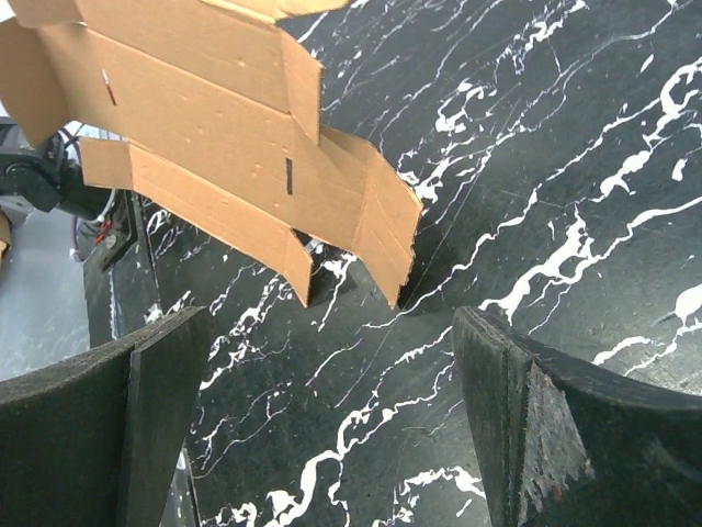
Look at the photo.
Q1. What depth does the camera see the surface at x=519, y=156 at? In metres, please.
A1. About 0.261 m.

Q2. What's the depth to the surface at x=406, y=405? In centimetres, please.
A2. About 25.2 cm.

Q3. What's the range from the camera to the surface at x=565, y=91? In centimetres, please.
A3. About 25.7 cm.

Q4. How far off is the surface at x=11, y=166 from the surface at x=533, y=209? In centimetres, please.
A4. About 52.1 cm.

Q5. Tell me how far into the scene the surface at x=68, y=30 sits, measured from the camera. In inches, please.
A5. About 11.8 in.

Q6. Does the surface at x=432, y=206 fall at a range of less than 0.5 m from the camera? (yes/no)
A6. Yes.

